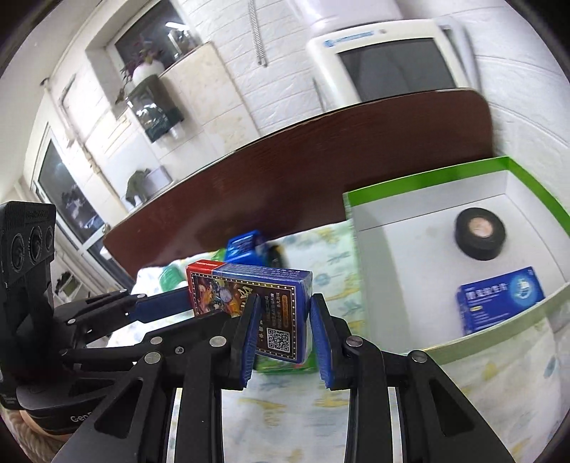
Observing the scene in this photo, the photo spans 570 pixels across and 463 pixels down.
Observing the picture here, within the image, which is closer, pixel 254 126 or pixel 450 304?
pixel 450 304

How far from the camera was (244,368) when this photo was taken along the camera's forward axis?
0.07 m

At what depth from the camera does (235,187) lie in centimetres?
29.9

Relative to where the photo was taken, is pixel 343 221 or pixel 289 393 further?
pixel 343 221

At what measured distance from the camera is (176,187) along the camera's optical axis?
1.022ft

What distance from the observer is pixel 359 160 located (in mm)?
247

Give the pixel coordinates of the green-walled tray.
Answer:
(534,181)

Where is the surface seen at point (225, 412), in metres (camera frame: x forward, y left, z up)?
(0.186, 0.065, -0.189)

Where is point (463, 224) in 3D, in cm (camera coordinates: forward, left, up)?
(20.3, -22.1, 2.4)

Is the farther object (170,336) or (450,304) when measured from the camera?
(450,304)

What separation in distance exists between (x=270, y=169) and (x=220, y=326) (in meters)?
0.21

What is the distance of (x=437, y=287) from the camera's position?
0.19m

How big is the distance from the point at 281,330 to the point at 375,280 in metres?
0.16

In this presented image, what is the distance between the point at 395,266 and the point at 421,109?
7.73 inches

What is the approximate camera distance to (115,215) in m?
1.05

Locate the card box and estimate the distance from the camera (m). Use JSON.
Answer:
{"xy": [263, 303], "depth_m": 0.123}

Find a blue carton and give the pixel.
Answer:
[501, 299]

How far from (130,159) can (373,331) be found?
3.760 feet

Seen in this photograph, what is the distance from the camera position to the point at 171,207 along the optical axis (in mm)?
341

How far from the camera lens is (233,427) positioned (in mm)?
168
